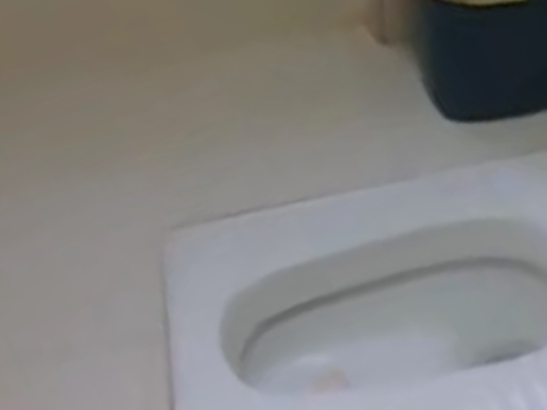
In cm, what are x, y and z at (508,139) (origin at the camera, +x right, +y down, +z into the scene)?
(27.8, -7.7, 131.3)

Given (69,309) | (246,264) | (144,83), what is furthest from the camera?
(144,83)

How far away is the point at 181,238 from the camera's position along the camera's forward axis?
4.130ft

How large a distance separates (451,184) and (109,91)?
0.521m

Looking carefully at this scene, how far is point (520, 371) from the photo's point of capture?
42.73 inches

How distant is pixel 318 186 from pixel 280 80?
32.4 cm

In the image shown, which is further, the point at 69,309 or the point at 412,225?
the point at 412,225

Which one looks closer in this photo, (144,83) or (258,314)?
(258,314)

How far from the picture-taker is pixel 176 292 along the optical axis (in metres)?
1.203

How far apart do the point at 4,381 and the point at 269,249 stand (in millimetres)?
305

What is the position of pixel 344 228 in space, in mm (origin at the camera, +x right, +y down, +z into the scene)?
(79, 26, 1254)

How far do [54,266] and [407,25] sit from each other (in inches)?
21.93

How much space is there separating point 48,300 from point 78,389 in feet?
0.297

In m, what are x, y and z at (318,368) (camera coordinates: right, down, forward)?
(0.050, 0.179, 1.249)

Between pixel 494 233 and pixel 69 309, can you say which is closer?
pixel 69 309

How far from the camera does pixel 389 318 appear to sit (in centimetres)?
125.9

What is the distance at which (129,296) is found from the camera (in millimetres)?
1121

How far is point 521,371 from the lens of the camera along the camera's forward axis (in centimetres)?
108.6

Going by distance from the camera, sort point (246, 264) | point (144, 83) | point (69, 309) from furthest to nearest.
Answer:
1. point (144, 83)
2. point (246, 264)
3. point (69, 309)

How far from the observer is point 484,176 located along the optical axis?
127.2 centimetres

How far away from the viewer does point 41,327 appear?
3.605ft

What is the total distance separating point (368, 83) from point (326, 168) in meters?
0.299

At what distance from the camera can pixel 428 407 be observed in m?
1.103
